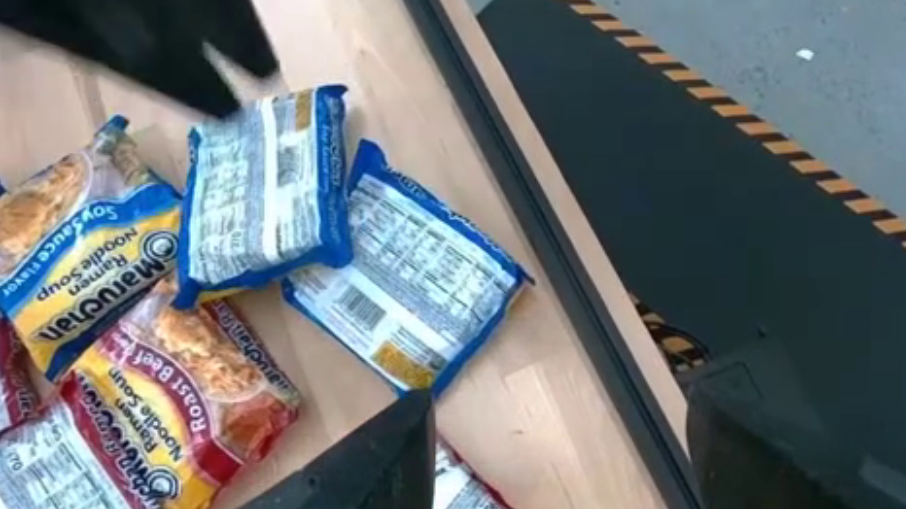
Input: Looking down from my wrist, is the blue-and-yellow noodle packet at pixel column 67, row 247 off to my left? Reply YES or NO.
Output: YES
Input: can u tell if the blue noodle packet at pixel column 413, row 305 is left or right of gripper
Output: left
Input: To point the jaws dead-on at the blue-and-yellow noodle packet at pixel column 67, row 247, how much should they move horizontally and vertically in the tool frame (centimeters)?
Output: left: 27.1, then down: 3.8
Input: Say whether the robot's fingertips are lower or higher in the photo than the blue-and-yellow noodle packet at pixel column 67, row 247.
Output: lower
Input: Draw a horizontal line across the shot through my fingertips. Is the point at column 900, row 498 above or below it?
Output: below
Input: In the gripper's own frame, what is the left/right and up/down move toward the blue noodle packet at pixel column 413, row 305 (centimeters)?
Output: left: 5.9, then down: 6.6
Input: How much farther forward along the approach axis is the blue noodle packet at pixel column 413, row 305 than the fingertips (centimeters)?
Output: 24.7
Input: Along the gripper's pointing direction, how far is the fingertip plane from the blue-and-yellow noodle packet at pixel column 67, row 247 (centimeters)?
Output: 27.3
